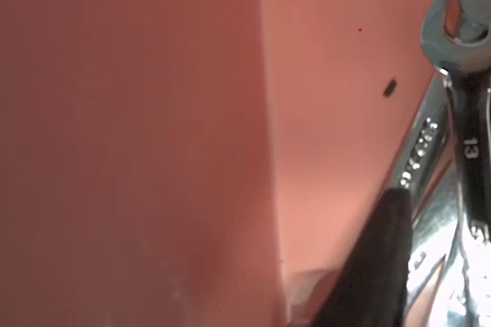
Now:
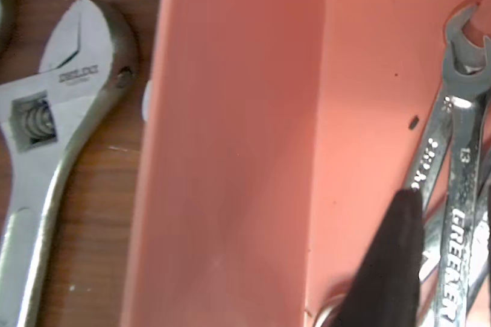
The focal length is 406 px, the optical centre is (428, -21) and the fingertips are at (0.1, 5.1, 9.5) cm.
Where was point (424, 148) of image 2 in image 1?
[416, 134]
